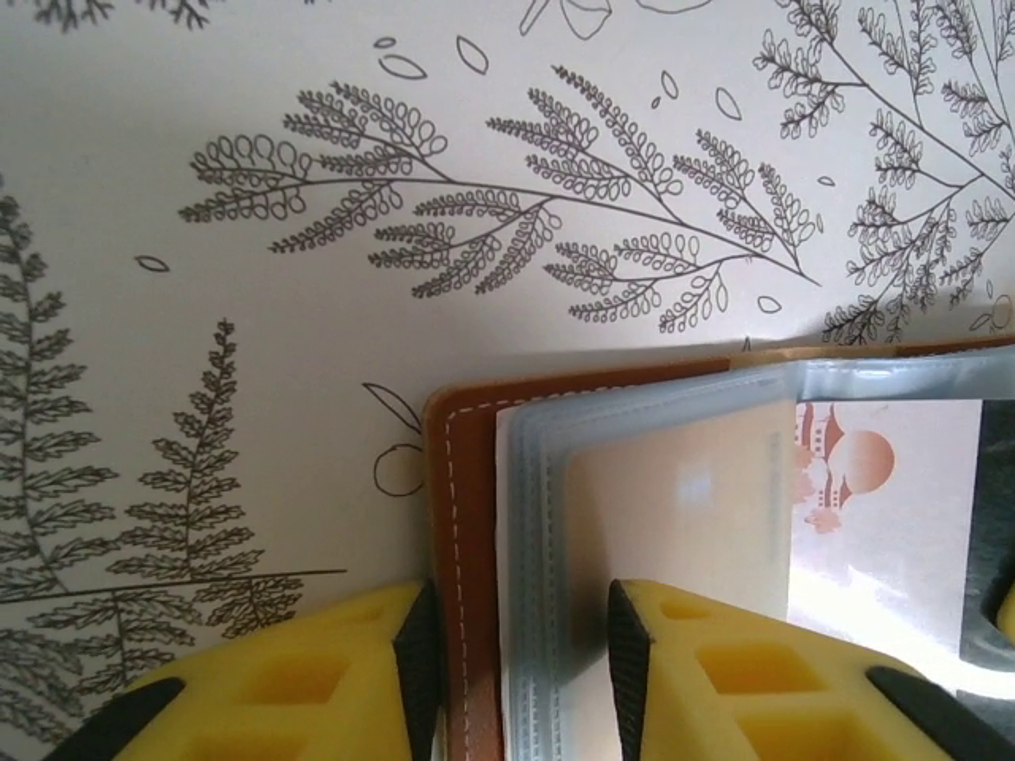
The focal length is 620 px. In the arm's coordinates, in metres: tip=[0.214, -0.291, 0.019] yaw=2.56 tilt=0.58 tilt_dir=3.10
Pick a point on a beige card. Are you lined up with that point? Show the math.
Beige card: at (682, 508)
Going straight down, the gripper lands at: (524, 607)
Gap right in the image ~ 0.030 m
Gap up in the image ~ 0.011 m
Image right, in the arm's axes = (cos(yaw), sin(yaw)) = (cos(2.56), sin(2.56)) = (-0.836, 0.549)
Image up, in the arm's axes = (-sin(yaw), cos(yaw)) = (-0.549, -0.836)
Move = gap right * image right + gap up * image up = 0.030 * (-0.836, 0.549) + 0.011 * (-0.549, -0.836) = (-0.031, 0.007) m
Goal = tip + move = (0.214, -0.291) + (-0.031, 0.007) = (0.183, -0.284) m
Distance to move = sqrt((-0.031)**2 + 0.007**2) = 0.032 m
Lined up (within 0.02 m)? 0.032 >= 0.02, so no
